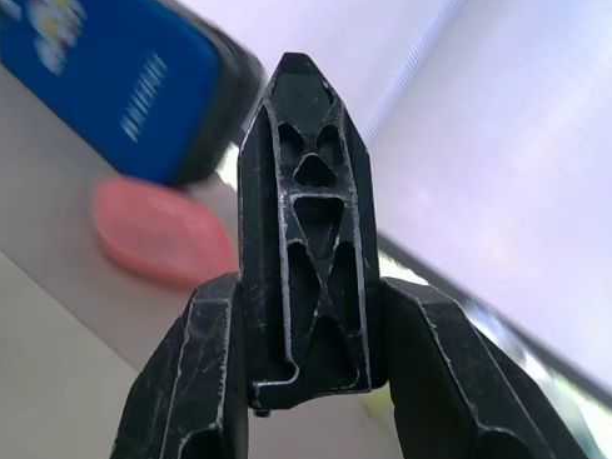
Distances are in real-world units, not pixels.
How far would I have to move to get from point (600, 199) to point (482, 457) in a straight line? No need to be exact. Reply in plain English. Around 77 centimeters.
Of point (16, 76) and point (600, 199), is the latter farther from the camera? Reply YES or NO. YES
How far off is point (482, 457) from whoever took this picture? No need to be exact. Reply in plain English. Estimated at 6 centimeters.
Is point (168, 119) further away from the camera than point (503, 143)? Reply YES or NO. NO
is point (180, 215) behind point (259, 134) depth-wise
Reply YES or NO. YES
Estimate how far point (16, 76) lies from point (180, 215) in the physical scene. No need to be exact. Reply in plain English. The distance is about 31 centimeters.
